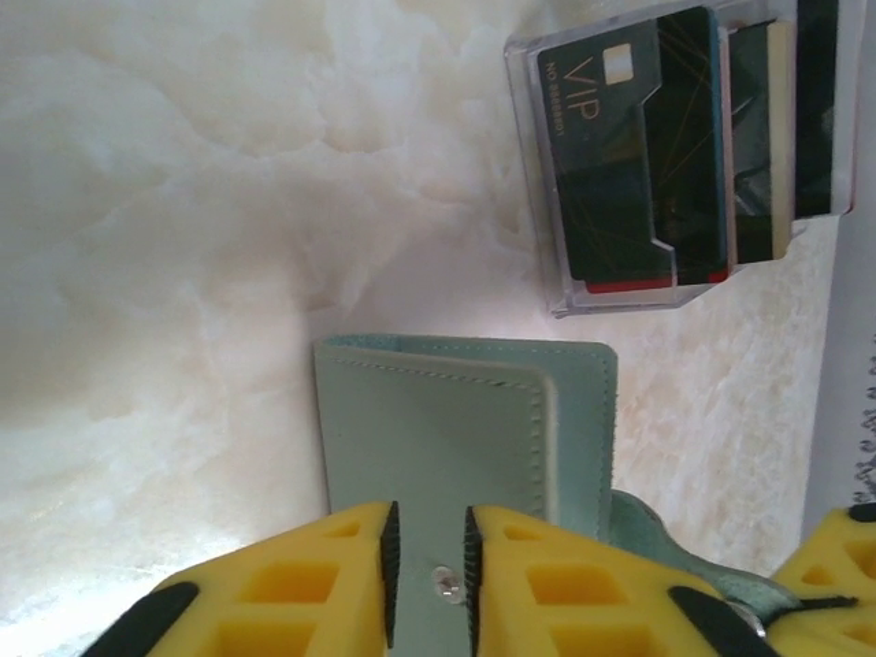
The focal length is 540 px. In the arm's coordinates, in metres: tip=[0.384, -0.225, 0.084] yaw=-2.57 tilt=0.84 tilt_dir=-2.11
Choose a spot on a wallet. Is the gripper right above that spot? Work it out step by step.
Wallet: at (442, 424)
Going straight down, the gripper lands at: (252, 441)
Gap right in the image ~ 0.020 m
Gap up in the image ~ 0.011 m
Image right, in the arm's axes = (cos(yaw), sin(yaw)) = (cos(-2.57), sin(-2.57)) = (-0.841, -0.541)
Image up, in the arm's axes = (-sin(yaw), cos(yaw)) = (0.541, -0.841)
Move = gap right * image right + gap up * image up = 0.020 * (-0.841, -0.541) + 0.011 * (0.541, -0.841) = (-0.011, -0.020) m
Target = tip + move = (0.384, -0.225) + (-0.011, -0.020) = (0.373, -0.245) m
Length of the move = sqrt((-0.011)**2 + (-0.020)**2) = 0.023 m
Lined up (within 0.02 m)? 0.023 >= 0.02, so no
